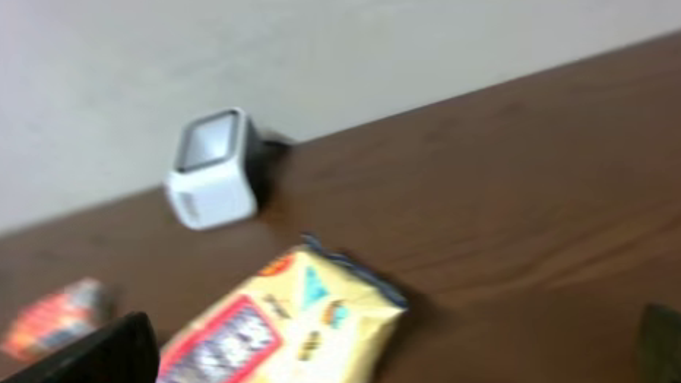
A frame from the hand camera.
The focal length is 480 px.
the chip bag seen at (266, 364) L-R distance from jaws: Left 72 millimetres.
gripper line to the chip bag seen at (266, 364), vertical (wrist cam): Down 144 millimetres.
TCP to the chip bag seen at (266, 364) along tool axis: 137 millimetres.
